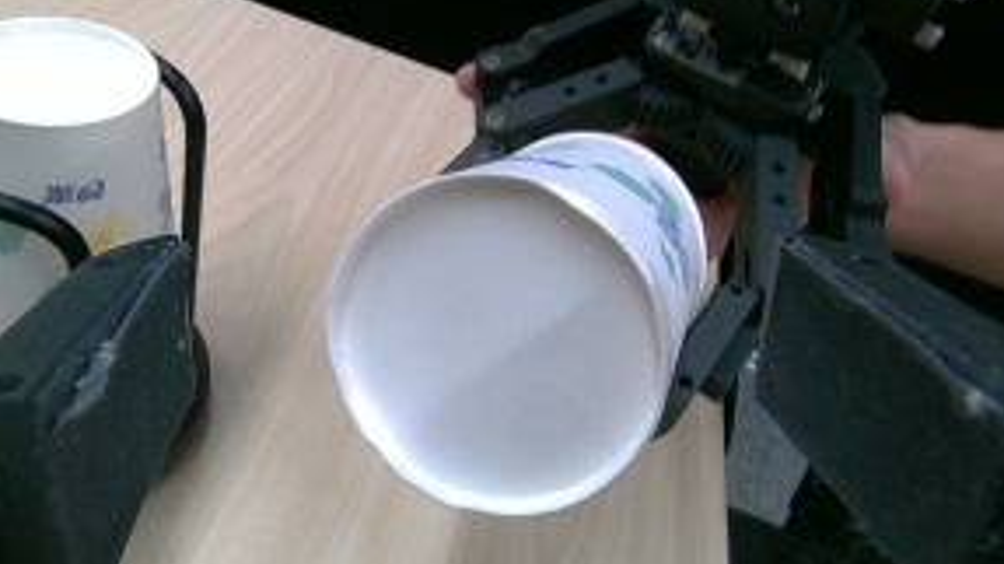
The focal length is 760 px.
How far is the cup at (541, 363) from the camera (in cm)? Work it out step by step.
True span ≈ 5.0 cm
Opposite edges: (472, 168), (588, 495)
Span in the image = √((588 − 472)² + (495 − 168)²) = 347 px
Depth = focal length × true span ÷ span in the image = 760 × 5.0 ÷ 347 = 11.0 cm
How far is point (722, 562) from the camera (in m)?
0.299
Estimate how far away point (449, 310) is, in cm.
11.5
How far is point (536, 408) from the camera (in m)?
0.111
